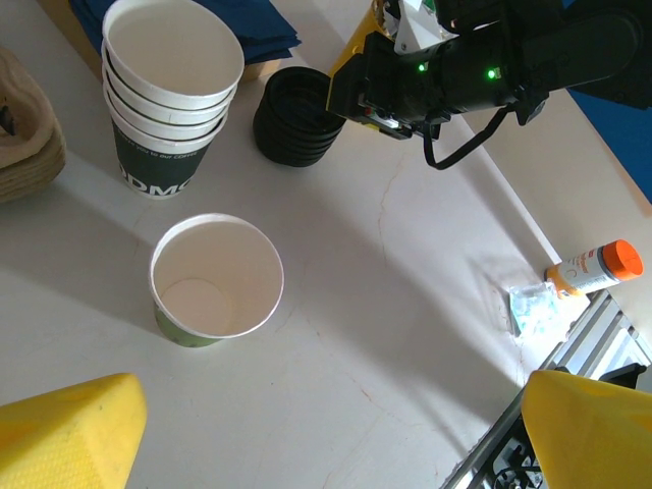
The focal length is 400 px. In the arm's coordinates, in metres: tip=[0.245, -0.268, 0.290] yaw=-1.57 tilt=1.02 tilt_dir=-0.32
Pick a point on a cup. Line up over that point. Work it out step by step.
Cup: at (216, 269)
Spot straight below the gripper: (174, 438)
Error right in the picture ≈ 0.007 m
Error up in the picture ≈ 0.126 m
Picture right, in the arm's axes = (cos(yaw), sin(yaw)) = (cos(-1.57), sin(-1.57)) = (0.001, -1.000)
Picture up, in the arm's axes = (-sin(yaw), cos(yaw)) = (1.000, 0.001)
Move = error right × picture right + error up × picture up = 0.007 × (0.001, -1.000) + 0.126 × (1.000, 0.001) = (0.126, -0.007) m
Target = tip + move = (0.245, -0.268) + (0.126, -0.007) = (0.371, -0.275) m
Distance to move = √(0.126² + (-0.007)²) = 0.126 m
Lined up already (within 0.02 m)? 0.126 ≥ 0.02, so no
